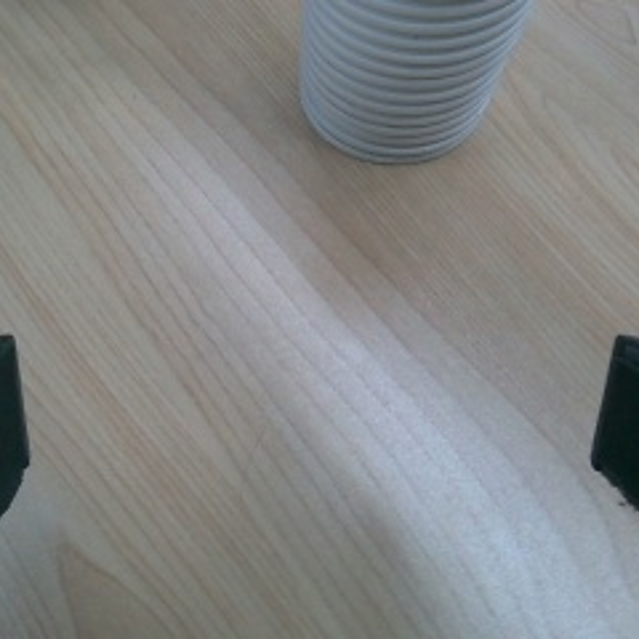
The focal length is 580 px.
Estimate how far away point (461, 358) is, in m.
0.184
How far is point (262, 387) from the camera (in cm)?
18.4
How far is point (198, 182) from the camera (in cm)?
21.6
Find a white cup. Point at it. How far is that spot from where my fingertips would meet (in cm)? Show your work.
Where the fingertips would meet: pixel (303, 352), depth ≈ 11.2 cm
White cup: pixel (406, 59), depth ≈ 17.0 cm
Forward = object depth - fingertip depth = 17.0 - 11.2 = 5.8 cm
Right of the fingertips ≈ 3.5 cm
Down from the fingertips ≈ -8.3 cm
Distance = √(forward² + right² + down²) = √(5.8² + 3.5² + (-8.3)²) = 10.7 cm
